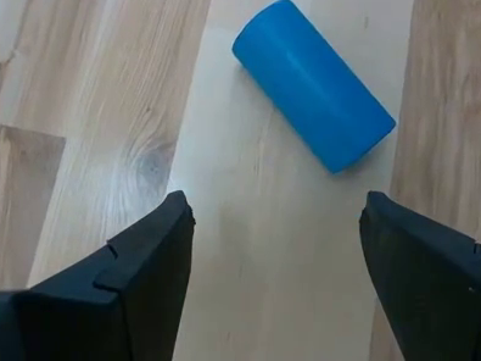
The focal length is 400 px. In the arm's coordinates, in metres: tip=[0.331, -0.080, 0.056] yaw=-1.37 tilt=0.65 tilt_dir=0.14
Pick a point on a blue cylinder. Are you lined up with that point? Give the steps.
Blue cylinder: at (314, 84)
Going straight down, the gripper lands at: (260, 228)
Offset right in the image ≈ 0.016 m
Offset up in the image ≈ 0.046 m
Image right, in the arm's axes = (cos(yaw), sin(yaw)) = (cos(-1.37), sin(-1.37)) = (0.199, -0.980)
Image up, in the arm's axes = (-sin(yaw), cos(yaw)) = (0.980, 0.199)
Move = offset right · image right + offset up · image up = 0.016 · (0.199, -0.980) + 0.046 · (0.980, 0.199) = (0.048, -0.007) m
New position = tip + move = (0.331, -0.080) + (0.048, -0.007) = (0.379, -0.087) m
Length of the move = √(0.048² + (-0.007)²) = 0.049 m
Lined up (within 0.02 m)? 0.049 ≥ 0.02, so no
